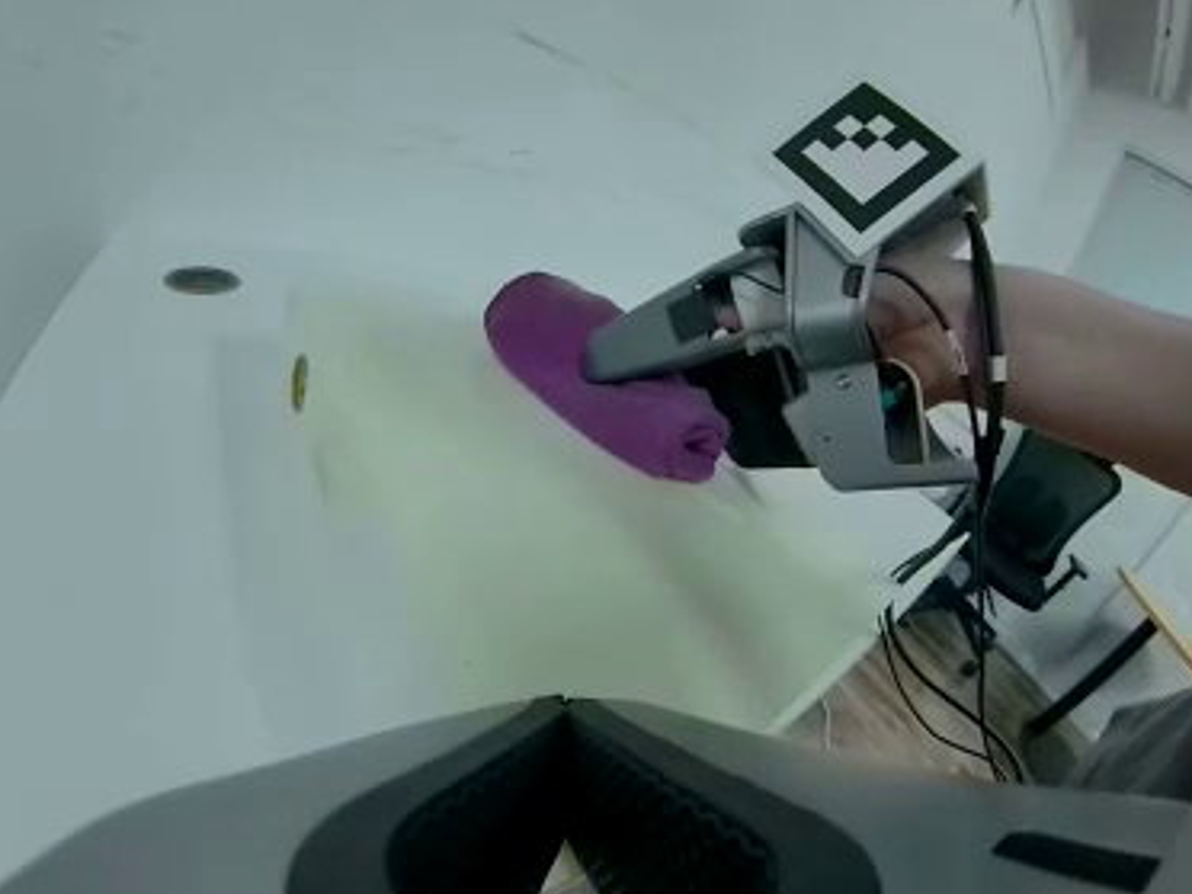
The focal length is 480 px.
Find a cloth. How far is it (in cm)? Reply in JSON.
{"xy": [664, 427], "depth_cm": 22.6}
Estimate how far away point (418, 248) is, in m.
0.56
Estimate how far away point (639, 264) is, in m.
0.76
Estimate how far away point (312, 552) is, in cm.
20.9
